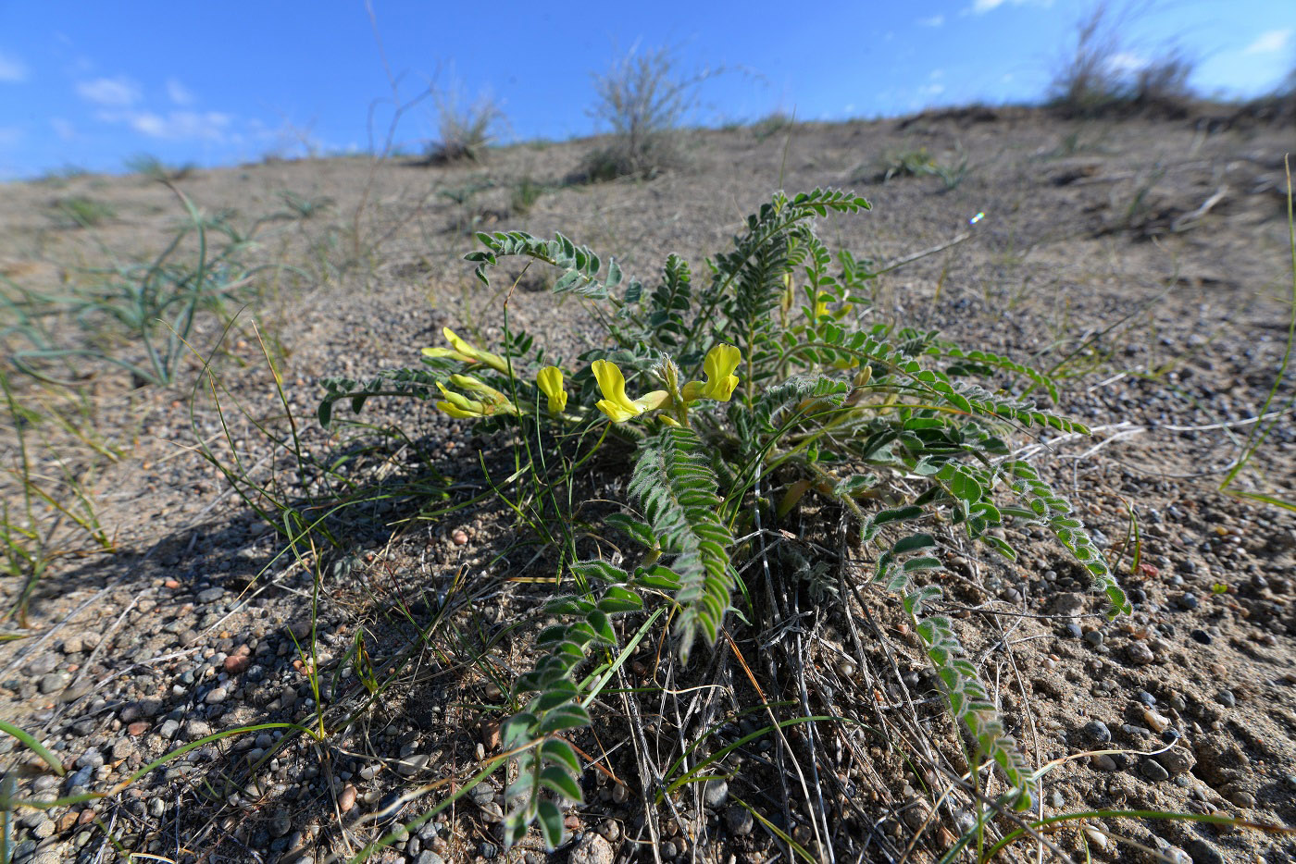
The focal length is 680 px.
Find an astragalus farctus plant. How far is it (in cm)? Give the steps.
Pixel: (741, 468)
Edges: (327, 423), (1065, 500)
Apparent span = √((1065 − 327)² + (500 − 423)²) = 742 px
Physical span ≈ 22.0 cm
Distance = focal length × physical span ÷ apparent span = 680 × 22.0 ÷ 742 = 20.2 cm
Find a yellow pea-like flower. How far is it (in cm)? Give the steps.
Pixel: (467, 352)
Edges: (424, 349), (507, 364)
Apparent span = √((507 − 424)² + (364 − 349)²) = 84 px
Physical span ≈ 2.8 cm
Distance = focal length × physical span ÷ apparent span = 680 × 2.8 ÷ 84 = 22.7 cm
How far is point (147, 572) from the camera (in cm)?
22.5
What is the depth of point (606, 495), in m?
0.232
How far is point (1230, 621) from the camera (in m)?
0.194
